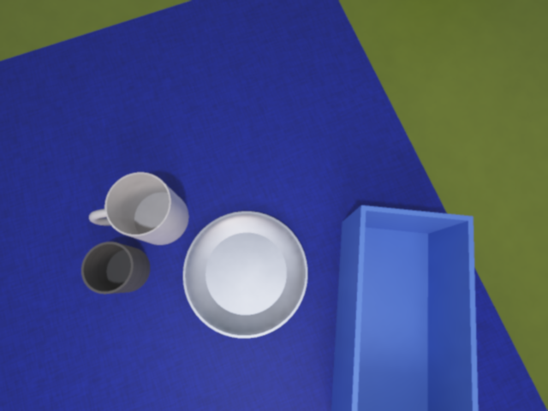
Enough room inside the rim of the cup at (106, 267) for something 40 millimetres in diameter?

yes

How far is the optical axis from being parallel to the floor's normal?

13 deg

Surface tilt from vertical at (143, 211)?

90 deg

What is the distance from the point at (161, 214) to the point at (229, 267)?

123 millimetres

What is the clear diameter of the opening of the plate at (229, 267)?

161 millimetres

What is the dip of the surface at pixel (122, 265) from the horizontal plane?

0 deg

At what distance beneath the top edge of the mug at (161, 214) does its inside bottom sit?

86 millimetres

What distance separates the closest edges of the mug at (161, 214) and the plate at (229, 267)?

23 millimetres

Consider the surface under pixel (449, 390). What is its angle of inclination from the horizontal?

90 deg

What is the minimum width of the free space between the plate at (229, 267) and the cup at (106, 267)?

50 millimetres

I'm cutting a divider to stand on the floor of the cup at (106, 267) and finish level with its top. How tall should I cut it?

60 millimetres

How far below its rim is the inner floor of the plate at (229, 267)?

14 millimetres

